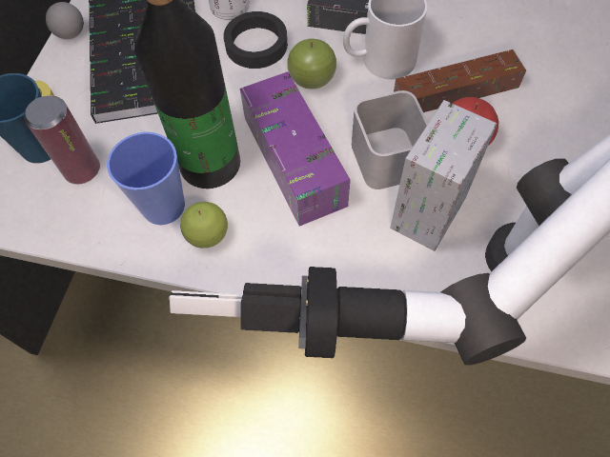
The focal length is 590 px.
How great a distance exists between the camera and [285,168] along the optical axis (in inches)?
29.78

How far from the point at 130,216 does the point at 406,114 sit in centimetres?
41.0

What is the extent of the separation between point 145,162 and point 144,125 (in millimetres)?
130

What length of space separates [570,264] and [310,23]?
0.62m

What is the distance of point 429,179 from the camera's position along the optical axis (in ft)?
2.14

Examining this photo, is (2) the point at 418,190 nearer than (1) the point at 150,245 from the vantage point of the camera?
Yes

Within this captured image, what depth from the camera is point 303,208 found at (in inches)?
29.80

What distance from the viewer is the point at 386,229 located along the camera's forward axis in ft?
2.59

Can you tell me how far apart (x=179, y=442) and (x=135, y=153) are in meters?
0.80

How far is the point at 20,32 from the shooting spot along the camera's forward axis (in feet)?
3.71

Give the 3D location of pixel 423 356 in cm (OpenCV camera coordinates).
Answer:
(27.9, 30.2, 139.0)

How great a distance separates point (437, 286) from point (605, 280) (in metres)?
0.21

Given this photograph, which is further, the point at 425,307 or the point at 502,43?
the point at 502,43

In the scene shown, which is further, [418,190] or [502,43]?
[502,43]

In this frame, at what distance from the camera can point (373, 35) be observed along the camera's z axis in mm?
856

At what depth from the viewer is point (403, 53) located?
34.14 inches

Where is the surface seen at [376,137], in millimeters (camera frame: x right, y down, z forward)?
(103, -132, 858)

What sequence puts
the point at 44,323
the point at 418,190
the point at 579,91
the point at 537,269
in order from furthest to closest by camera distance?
1. the point at 44,323
2. the point at 579,91
3. the point at 418,190
4. the point at 537,269

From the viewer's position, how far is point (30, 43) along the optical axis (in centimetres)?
116.4

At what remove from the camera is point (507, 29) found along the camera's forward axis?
956 mm

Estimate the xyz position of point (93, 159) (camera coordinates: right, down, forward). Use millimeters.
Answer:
(-293, -96, 820)

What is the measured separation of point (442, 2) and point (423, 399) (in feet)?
2.78

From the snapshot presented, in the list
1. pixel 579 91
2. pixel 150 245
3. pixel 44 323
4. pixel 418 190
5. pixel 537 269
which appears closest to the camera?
pixel 537 269
